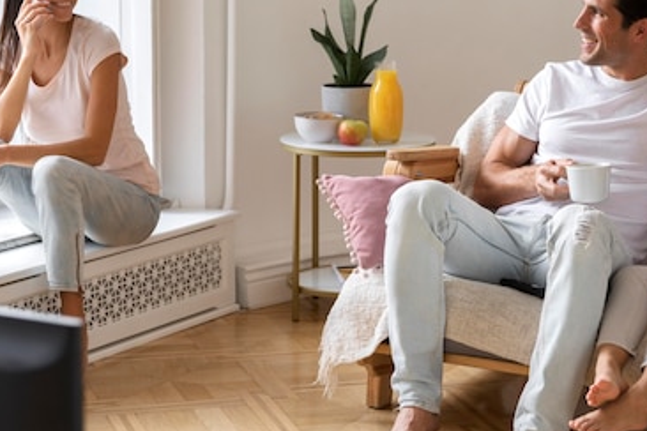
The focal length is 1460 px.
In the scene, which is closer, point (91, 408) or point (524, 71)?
point (91, 408)

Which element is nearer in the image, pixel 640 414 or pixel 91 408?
pixel 640 414

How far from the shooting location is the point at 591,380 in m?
3.16

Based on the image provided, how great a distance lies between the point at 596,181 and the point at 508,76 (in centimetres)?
171

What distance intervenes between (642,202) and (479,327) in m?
0.53

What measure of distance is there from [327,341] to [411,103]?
4.88 ft

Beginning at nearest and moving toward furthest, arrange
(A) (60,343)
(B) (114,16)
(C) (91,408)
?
(A) (60,343) < (C) (91,408) < (B) (114,16)

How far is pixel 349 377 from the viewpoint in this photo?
3824 mm

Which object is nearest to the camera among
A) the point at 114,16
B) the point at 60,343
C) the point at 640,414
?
the point at 60,343

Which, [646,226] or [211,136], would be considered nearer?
[646,226]

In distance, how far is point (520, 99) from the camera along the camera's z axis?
3669 mm

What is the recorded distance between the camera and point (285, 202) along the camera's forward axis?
4.60 m

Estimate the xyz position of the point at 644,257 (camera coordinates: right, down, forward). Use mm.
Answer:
(762, 99, 3458)

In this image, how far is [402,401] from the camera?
3318mm

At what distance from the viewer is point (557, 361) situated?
10.2 ft

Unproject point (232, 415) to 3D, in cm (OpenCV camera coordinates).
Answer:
(-22, 48, 352)

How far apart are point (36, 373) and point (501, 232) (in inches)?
111

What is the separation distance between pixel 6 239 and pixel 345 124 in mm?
981

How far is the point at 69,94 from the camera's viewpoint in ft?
12.4

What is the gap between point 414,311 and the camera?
3.27 m

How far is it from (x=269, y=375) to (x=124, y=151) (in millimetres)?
695

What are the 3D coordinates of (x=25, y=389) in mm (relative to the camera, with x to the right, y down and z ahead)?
(-130, 76, 649)

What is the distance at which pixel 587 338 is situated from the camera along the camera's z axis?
311 centimetres
